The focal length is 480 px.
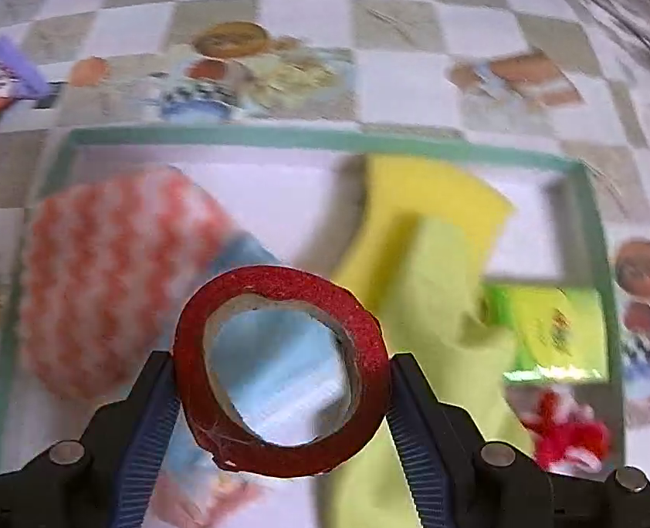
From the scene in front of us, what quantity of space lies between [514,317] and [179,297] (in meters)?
0.144

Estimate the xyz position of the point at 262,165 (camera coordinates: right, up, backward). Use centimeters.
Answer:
(-3.3, 5.3, -25.3)

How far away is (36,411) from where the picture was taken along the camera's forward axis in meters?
0.198

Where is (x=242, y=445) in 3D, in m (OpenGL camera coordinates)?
(-0.018, -0.043, -0.104)

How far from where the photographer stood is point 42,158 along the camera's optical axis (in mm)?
256

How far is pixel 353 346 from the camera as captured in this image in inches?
4.56

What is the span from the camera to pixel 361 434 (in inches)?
4.26

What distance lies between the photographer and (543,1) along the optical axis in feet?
1.083

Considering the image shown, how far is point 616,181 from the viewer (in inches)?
10.52

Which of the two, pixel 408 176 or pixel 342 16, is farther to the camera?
pixel 342 16

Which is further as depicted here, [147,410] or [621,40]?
[621,40]

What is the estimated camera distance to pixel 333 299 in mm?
120

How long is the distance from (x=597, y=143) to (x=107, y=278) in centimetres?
30.4

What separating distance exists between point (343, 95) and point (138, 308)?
0.183m

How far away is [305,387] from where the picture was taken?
0.188 meters

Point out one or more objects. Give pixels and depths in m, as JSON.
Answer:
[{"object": "tray", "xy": [307, 141], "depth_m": 0.240}, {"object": "red tape roll", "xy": [280, 380], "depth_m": 0.180}, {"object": "yellow sponge", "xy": [431, 195], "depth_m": 0.217}, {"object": "lime-green cloth", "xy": [451, 339], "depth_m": 0.180}]

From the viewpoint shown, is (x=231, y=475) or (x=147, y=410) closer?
(x=147, y=410)

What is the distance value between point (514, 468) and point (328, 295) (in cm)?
6.4
